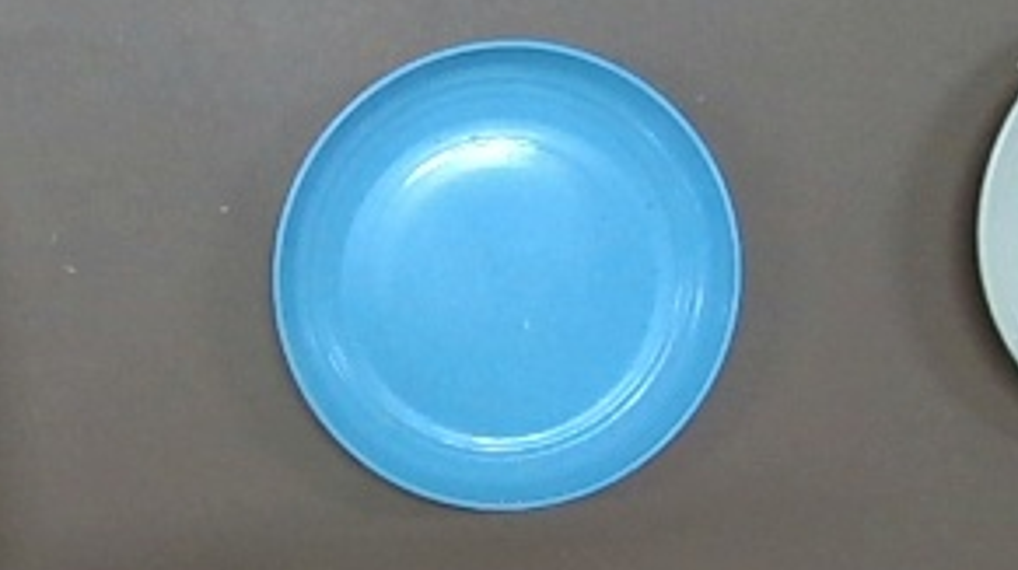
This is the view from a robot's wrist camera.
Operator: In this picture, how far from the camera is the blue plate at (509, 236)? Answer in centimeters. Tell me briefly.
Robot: Seen from the camera, the blue plate at (509, 236) lies at a depth of 59.3 centimeters.
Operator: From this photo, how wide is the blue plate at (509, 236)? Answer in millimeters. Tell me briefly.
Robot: The physical width of the blue plate at (509, 236) comes out to 199 millimeters.
